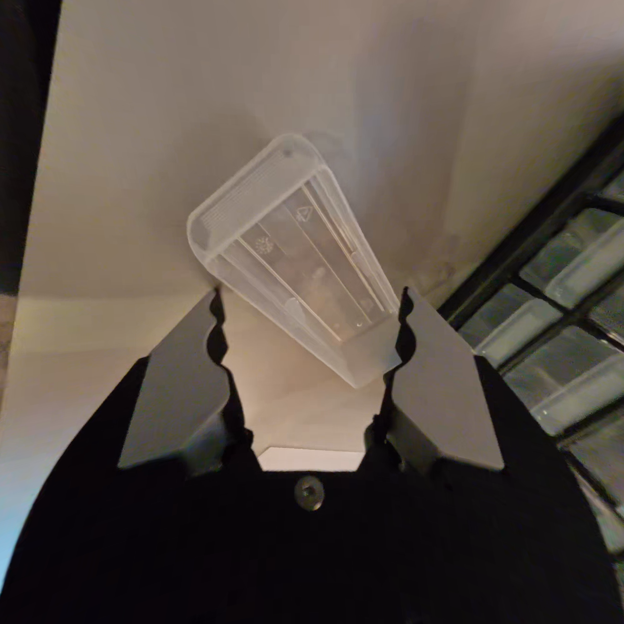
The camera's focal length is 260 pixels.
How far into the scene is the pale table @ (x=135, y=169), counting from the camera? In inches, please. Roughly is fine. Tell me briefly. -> The pale table @ (x=135, y=169) sits 4in from the camera.
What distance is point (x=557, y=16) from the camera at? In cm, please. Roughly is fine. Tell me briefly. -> From the viewpoint of this photo, point (x=557, y=16) is 11cm away.
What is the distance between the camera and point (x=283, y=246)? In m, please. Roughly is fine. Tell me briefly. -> From the lens, point (x=283, y=246) is about 0.14m away.
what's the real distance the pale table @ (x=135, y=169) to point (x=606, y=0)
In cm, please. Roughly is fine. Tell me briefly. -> The distance from the pale table @ (x=135, y=169) to point (x=606, y=0) is 21cm.
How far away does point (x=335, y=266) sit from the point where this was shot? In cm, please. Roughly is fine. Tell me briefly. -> From the lens, point (x=335, y=266) is about 16cm away.
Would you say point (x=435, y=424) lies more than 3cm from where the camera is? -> yes
